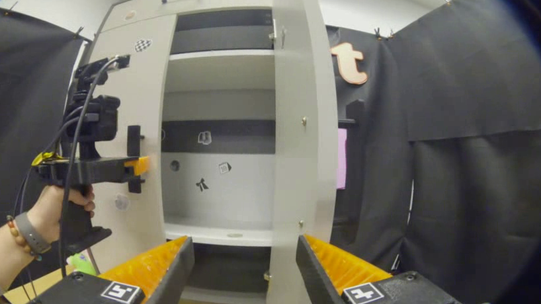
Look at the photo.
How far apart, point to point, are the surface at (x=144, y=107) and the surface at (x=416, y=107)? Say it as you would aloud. One hundred fifteen centimetres
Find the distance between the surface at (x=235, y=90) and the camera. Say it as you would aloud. Seventy-one centimetres
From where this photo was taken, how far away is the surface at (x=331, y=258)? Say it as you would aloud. Eleven centimetres
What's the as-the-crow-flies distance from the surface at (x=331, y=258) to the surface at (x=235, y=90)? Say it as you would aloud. Sixty-nine centimetres
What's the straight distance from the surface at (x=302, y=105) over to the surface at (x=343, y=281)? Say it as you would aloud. Sixteen centimetres
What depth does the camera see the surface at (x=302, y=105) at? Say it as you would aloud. Eighteen centimetres
